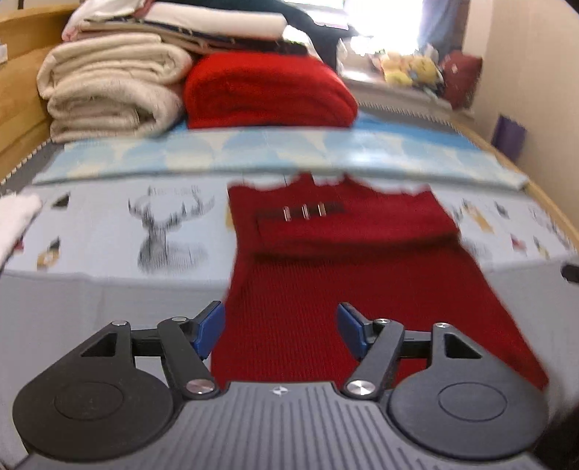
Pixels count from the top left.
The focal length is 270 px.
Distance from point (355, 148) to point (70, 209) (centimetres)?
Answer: 80.8 centimetres
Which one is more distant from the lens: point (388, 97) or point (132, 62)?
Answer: point (388, 97)
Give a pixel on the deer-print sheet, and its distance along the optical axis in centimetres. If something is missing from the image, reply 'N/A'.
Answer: (107, 223), 46.0 centimetres
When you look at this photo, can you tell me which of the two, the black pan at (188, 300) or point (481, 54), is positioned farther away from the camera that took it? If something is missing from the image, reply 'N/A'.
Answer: N/A
